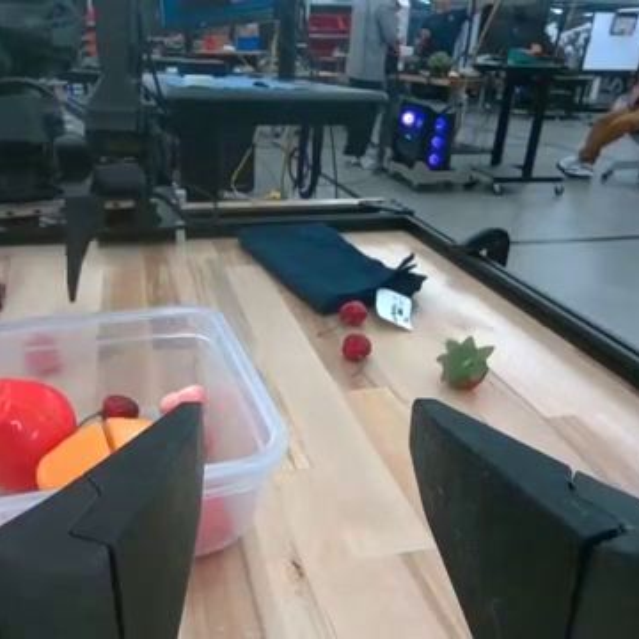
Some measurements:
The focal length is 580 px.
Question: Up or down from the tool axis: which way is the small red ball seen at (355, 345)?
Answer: down

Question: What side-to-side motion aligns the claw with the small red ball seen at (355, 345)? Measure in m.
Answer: right: 0.070

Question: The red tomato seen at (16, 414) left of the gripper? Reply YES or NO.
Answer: YES.

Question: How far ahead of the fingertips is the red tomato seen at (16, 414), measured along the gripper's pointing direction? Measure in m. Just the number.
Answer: 0.165

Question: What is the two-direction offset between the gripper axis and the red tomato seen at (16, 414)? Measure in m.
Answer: left: 0.133, then down: 0.093

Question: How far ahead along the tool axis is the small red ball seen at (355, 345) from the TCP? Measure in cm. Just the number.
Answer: 33.0

